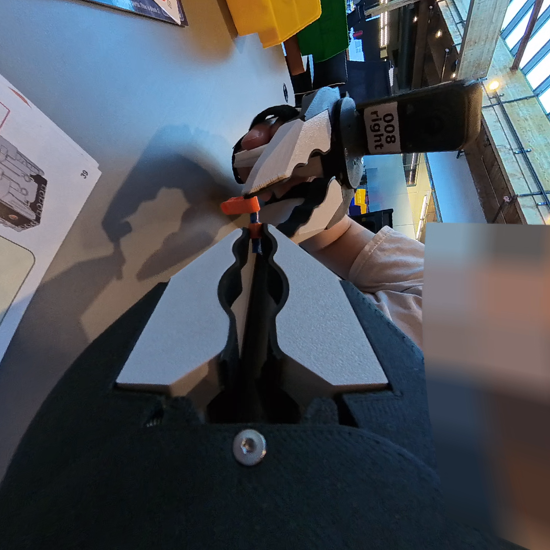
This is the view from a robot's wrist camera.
<question>the depth at the spot at <251, 67>?
Options: 24.5 cm | 36.3 cm | 53.8 cm | 16.5 cm</question>
<answer>36.3 cm</answer>
<question>Say which is nearer to the lens: the grey table at <113, 73> or the spot at <244, 522>.
Options: the spot at <244, 522> | the grey table at <113, 73></question>
<answer>the spot at <244, 522></answer>
<question>how far behind the beam at <239, 206>, depth-wise, is the spot at <192, 222>?
Options: 8.3 cm | 4.1 cm</question>
<answer>8.3 cm</answer>
